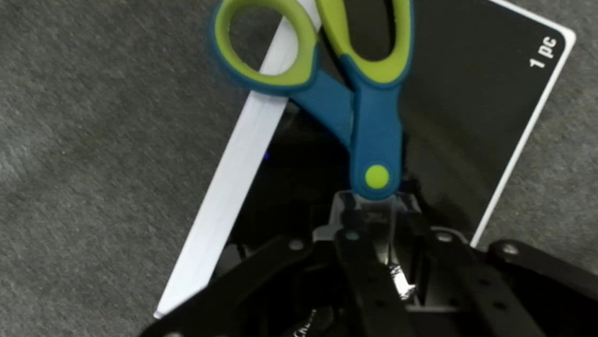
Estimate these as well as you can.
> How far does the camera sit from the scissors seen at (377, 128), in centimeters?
~16.0 cm
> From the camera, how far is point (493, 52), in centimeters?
~17.3 cm
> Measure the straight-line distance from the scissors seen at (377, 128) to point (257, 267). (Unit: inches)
~3.2 in
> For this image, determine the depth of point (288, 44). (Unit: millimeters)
~177 mm
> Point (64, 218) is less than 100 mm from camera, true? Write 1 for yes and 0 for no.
0
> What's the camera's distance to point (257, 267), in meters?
~0.108 m
